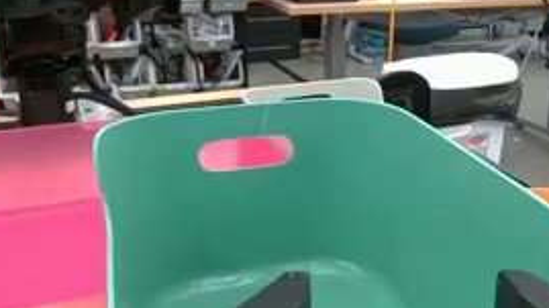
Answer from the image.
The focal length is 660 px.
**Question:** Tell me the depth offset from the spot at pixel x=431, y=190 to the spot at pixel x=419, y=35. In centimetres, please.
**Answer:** ~314cm

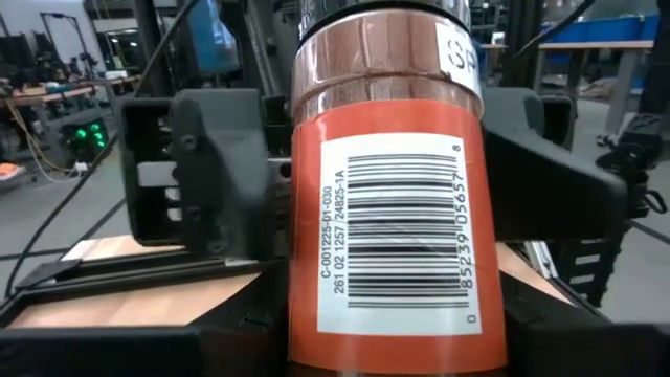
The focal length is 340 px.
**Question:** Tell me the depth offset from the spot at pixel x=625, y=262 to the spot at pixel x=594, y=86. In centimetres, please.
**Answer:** ~219cm

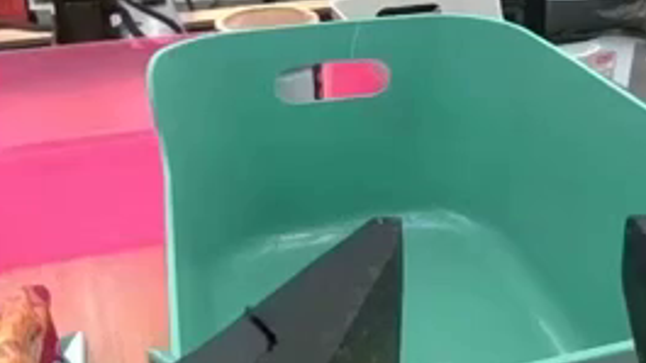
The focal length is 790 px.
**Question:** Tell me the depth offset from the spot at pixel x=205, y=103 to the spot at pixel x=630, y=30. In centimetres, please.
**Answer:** ~166cm

